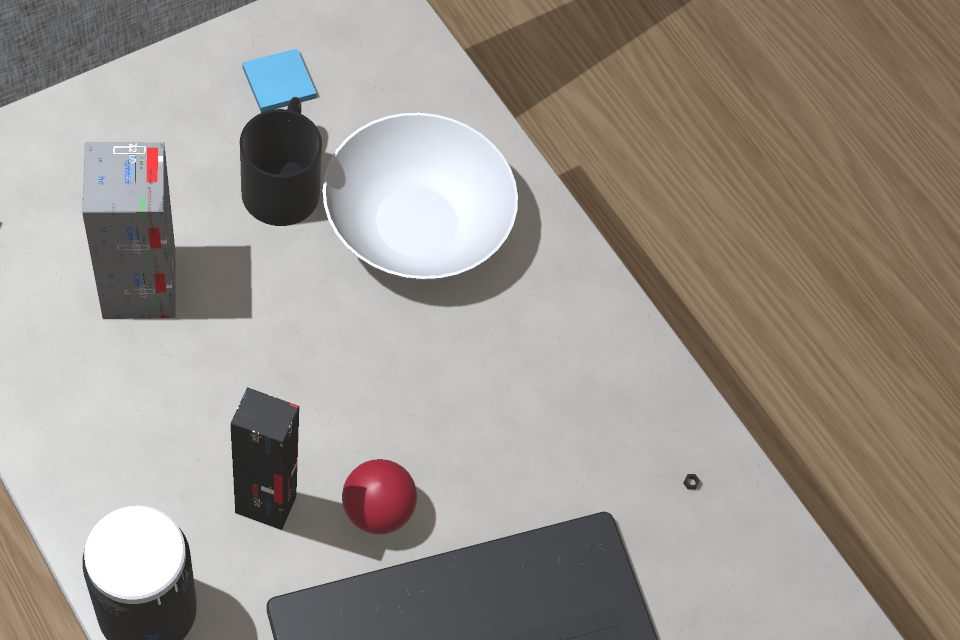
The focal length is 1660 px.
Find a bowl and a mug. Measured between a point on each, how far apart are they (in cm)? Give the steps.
Bowl: at (420, 196), depth ≈ 165.8 cm
Mug: at (281, 154), depth ≈ 165.1 cm
Offset across the image ≈ 14.4 cm
Depth offset = 165.8 - 165.1 = 0.7 cm
Total distance = sqrt(offset across the image^2 + depth offset^2) = sqrt(14.4^2 + 0.7^2) = 14.4 cm
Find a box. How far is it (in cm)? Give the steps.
Position in the image: (265, 457)
Edge pixels: (232, 457), (297, 459)
Size in pixels = sqrt((297 - 232)^2 + (459 - 457)^2) = 65 px
True size ≈ 5.5 cm
Distance from the camera = focal length * true size / size in pixels = 1660 * 5.5 / 65 = 140.5 cm
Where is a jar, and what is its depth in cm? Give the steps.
Position in the image: (140, 576)
Edge pixels: (86, 581), (191, 568)
Size in pixels = sqrt((191 - 86)^2 + (581 - 568)^2) = 106 px
True size ≈ 8.2 cm
Distance from the camera = focal length * true size / size in pixels = 1660 * 8.2 / 106 = 128.4 cm
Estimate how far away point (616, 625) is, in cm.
146.1
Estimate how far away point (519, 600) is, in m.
1.46
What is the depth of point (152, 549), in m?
1.31
